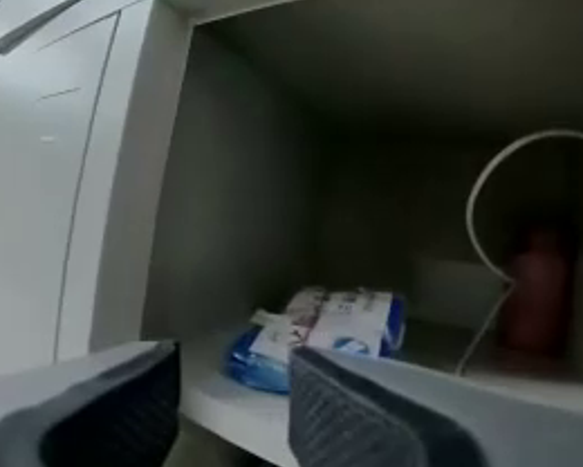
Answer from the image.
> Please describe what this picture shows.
The picture shows an open gripper in front of a dim, pale-framed compartment that holds a blue and white packet, a light-coloured cable and a dark reddish object.
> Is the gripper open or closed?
The gripper is open, with a gap between its two fingers.
> Which is closer: the spot at pixel (x=182, y=158), the spot at pixel (x=321, y=102)? Tell me briefly.
Closer: the spot at pixel (x=182, y=158)
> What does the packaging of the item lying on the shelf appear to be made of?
Flexible plastic
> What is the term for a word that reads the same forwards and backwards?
Such a word is called a palindrome.
